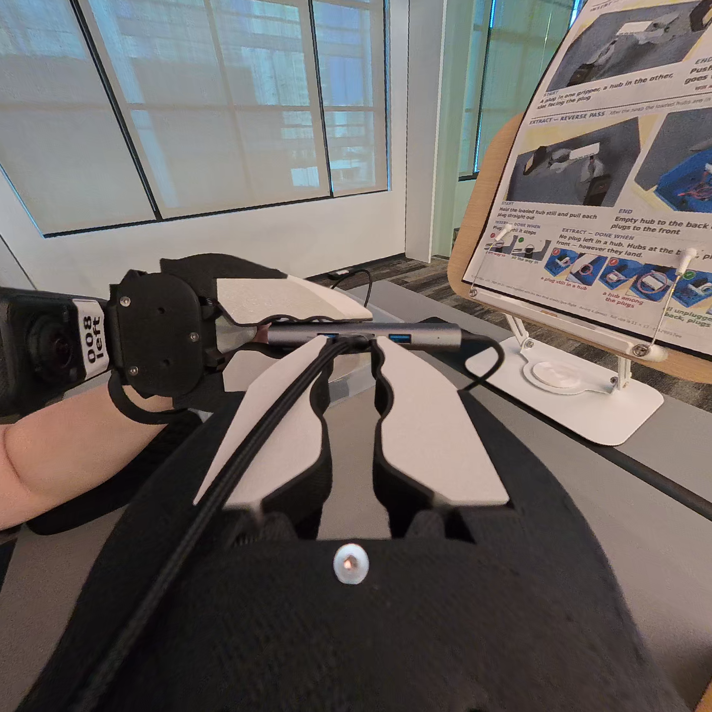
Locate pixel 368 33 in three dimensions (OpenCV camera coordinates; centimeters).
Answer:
(10.4, -278.8, 258.6)

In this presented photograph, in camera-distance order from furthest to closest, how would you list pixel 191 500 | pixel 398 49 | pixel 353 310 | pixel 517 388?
pixel 398 49 → pixel 517 388 → pixel 353 310 → pixel 191 500

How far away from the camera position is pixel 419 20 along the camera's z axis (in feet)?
8.360

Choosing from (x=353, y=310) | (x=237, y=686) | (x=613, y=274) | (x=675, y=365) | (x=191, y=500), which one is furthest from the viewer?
(x=613, y=274)

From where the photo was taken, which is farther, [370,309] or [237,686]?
[370,309]

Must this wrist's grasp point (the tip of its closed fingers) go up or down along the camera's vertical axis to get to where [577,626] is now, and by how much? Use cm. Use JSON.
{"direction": "down", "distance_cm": 4.6}

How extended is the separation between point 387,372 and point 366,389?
37.4 cm

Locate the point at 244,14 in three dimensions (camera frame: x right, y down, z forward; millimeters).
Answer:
(-794, -2436, 2130)

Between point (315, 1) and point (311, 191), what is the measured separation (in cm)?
129.7

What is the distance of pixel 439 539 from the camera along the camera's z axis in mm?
54

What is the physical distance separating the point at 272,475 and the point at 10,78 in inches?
119.15

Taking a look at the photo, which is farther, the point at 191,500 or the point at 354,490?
the point at 354,490

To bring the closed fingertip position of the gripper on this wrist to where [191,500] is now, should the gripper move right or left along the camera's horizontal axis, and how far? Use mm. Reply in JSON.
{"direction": "left", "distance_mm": 34}

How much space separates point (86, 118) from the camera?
1.925 meters

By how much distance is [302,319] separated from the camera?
0.576 ft

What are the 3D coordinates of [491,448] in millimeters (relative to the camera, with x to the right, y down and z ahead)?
(34, 23, 76)

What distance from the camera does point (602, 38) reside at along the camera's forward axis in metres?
0.320

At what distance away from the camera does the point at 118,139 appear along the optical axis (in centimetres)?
203.7

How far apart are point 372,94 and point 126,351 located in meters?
3.622

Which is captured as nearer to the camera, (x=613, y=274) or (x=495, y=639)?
(x=495, y=639)

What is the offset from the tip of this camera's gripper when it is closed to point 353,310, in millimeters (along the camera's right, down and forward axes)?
(0, -20, 33)

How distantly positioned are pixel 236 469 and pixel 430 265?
11.789 ft

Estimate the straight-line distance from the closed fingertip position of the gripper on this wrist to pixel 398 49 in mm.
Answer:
3763

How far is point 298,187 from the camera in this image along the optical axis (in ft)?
9.163

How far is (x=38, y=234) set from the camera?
197.3cm

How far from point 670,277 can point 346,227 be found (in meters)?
3.159

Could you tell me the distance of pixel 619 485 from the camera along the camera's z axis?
31.4 centimetres
